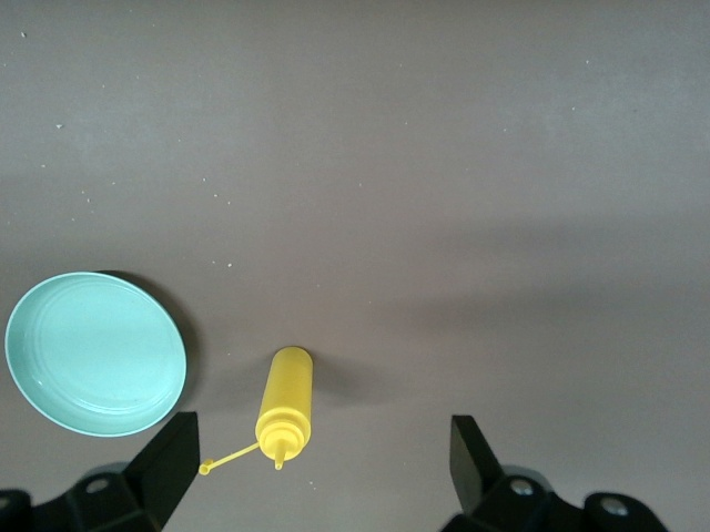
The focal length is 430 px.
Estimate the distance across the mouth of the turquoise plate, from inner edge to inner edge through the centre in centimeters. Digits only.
19
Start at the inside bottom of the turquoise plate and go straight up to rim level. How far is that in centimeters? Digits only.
2
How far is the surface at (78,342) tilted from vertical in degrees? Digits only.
88
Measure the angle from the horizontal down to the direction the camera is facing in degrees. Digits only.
77
